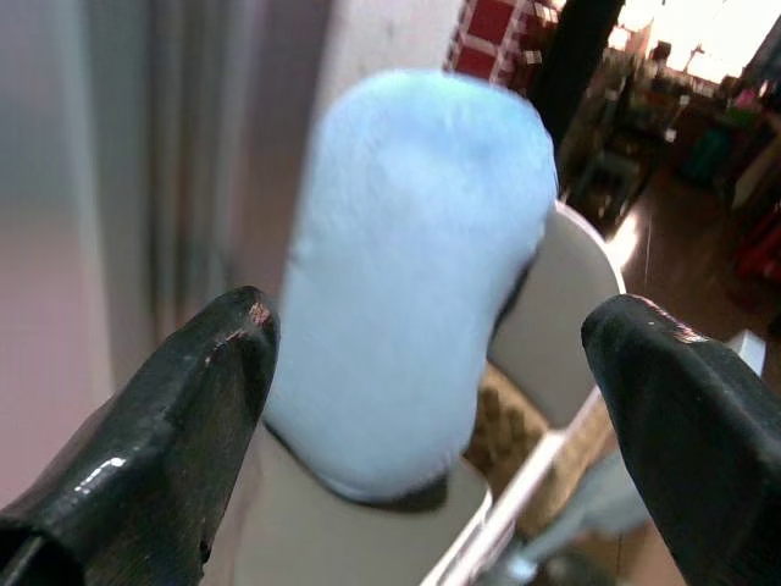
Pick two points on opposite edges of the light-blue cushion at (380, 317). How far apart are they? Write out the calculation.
True size ≈ 47.4 cm
Opposite edges: (322, 481), (466, 77)
Size in the image = sqrt((466 - 322)^2 + (481 - 77)^2) = 429 px
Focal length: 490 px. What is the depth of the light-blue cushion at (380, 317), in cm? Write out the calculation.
Depth = focal length * true size / size in the image = 490 * 47.4 / 429 = 54.1 cm
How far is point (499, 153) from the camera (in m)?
0.49
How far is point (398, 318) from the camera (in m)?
0.52
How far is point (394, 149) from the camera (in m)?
0.53
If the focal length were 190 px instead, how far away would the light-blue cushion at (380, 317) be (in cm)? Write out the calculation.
Depth = focal length * true size / size in the image = 190 * 47.4 / 429 = 21.0 cm
